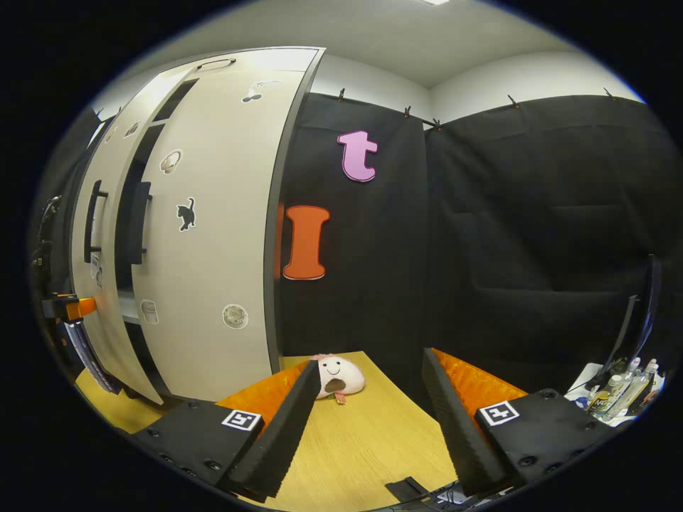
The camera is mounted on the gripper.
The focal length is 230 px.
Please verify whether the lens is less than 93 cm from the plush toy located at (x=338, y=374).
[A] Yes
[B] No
[A]

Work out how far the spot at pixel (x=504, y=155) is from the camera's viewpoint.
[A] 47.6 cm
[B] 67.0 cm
[B]

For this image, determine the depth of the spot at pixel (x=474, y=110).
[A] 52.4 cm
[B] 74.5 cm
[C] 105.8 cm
[C]

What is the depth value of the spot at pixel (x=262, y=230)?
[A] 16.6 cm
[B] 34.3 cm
[B]

